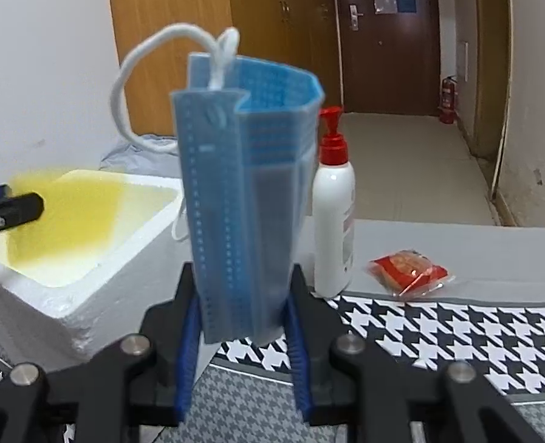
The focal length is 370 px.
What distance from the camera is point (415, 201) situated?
6.747ft

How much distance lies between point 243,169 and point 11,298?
19.6 cm

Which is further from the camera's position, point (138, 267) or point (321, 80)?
point (321, 80)

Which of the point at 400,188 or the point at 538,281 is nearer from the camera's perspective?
the point at 538,281

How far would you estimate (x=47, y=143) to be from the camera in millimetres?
1185

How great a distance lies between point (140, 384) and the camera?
0.234 feet

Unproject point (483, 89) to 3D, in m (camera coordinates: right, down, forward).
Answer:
(1.539, -0.892, 2.244)

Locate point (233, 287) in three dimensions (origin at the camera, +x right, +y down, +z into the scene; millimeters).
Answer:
(-10, 18, 98)

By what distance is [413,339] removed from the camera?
1.098ft

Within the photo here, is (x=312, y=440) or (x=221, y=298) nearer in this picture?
(x=221, y=298)

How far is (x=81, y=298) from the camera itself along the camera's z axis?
0.18m

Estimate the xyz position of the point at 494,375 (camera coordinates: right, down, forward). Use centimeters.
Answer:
(20.5, 14.6, 27.7)

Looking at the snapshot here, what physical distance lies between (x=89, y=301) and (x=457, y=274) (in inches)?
15.30

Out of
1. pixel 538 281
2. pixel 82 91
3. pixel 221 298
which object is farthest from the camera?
pixel 82 91

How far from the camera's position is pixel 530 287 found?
361 mm

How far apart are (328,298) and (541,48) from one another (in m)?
1.50

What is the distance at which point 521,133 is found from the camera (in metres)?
1.48

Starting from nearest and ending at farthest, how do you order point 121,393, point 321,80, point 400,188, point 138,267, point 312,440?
point 121,393 < point 138,267 < point 312,440 < point 400,188 < point 321,80

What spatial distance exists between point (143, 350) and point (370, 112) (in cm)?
392.6

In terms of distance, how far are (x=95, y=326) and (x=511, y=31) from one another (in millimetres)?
2104

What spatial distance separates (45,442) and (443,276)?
1.317 ft

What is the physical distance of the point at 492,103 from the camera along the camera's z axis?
2.25 metres

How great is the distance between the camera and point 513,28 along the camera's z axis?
140.9 cm
